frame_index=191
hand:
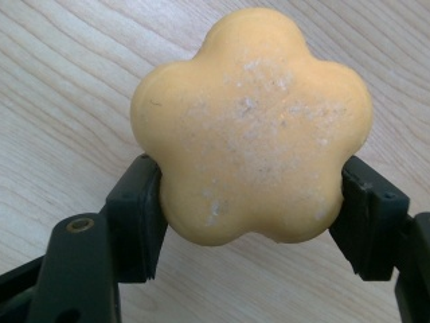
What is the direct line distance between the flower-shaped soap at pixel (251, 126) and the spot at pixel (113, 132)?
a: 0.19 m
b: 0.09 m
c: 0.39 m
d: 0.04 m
b
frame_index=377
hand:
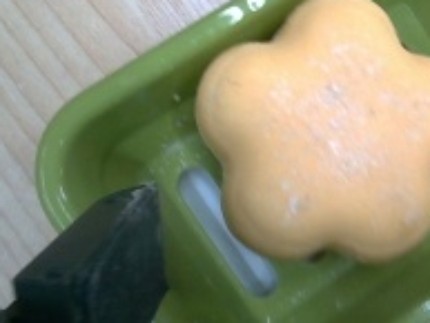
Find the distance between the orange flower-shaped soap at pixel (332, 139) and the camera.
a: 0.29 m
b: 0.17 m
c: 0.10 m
c
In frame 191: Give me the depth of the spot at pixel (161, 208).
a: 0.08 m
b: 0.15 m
a
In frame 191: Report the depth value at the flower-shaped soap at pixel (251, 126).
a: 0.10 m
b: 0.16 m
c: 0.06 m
c
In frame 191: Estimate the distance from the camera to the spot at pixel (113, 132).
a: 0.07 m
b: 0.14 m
b
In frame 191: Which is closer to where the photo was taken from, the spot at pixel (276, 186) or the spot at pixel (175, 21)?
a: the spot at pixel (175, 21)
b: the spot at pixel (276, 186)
b
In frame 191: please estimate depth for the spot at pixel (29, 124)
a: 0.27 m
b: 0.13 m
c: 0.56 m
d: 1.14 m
b
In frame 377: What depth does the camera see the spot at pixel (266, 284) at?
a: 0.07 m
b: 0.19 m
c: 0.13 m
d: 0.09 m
c
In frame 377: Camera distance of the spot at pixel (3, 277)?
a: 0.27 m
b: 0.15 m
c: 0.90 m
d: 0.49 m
b
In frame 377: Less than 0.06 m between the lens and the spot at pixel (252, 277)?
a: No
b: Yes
a
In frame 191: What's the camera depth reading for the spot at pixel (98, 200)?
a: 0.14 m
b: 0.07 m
a
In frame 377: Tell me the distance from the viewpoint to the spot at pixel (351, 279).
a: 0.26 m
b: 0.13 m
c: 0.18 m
b
